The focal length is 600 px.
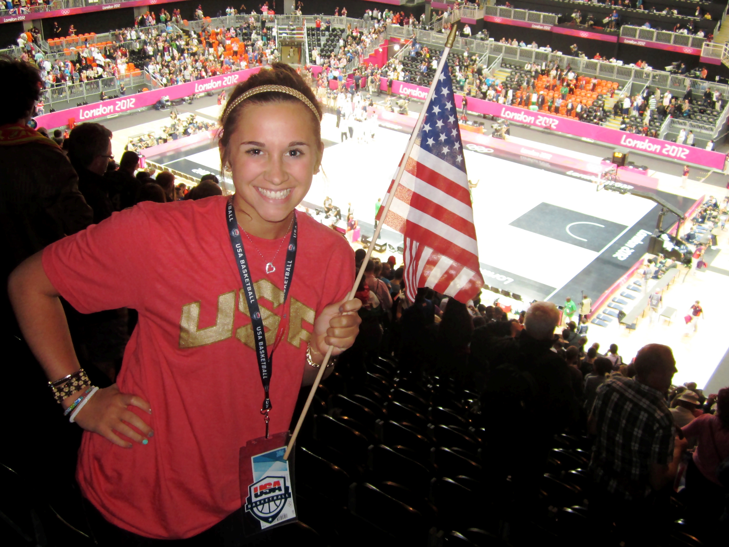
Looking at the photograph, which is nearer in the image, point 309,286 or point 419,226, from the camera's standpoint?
point 309,286

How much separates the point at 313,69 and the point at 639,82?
16.4 meters

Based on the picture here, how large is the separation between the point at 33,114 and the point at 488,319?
7.51 meters

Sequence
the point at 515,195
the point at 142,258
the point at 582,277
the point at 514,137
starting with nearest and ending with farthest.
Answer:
the point at 142,258 < the point at 582,277 < the point at 515,195 < the point at 514,137

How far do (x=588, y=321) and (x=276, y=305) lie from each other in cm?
1471

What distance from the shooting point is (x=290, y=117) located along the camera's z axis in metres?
1.78

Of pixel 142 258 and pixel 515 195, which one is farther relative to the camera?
pixel 515 195

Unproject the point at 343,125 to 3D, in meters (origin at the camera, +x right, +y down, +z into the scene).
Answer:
(-0.95, -6.71, 27.26)

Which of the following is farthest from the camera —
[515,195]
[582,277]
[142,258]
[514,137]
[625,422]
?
[514,137]

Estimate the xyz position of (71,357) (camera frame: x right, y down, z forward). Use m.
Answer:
(-0.85, 0.24, 1.74)

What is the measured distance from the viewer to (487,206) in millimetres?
20995

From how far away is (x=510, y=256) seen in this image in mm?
17979

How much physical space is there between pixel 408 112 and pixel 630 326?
56.1ft

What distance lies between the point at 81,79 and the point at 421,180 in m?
25.9

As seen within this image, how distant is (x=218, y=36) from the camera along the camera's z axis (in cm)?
3311

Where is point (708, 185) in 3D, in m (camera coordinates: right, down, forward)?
(13.04, -3.35, 22.78)

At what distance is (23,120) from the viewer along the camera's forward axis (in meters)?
2.88

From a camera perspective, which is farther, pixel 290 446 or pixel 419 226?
pixel 419 226

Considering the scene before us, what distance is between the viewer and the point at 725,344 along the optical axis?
14661 millimetres

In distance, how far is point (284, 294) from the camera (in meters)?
1.86

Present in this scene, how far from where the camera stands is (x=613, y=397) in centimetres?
359

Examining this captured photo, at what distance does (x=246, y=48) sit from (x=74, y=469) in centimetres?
3388

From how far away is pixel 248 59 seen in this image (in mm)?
32110
